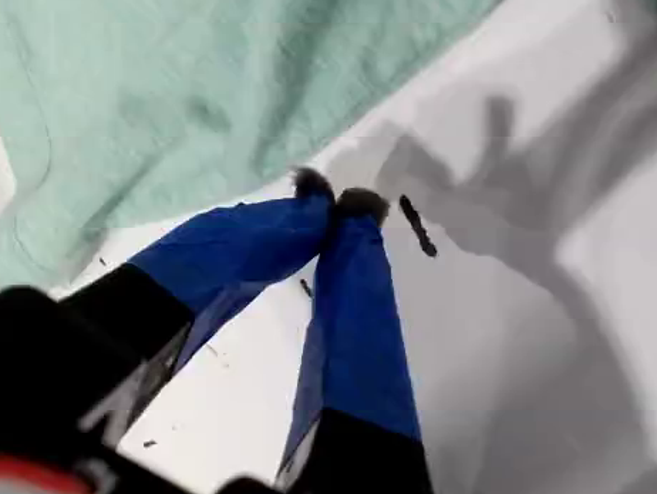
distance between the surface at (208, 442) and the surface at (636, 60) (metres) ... 0.178
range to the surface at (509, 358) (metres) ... 0.180
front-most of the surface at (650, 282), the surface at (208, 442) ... surface at (650, 282)
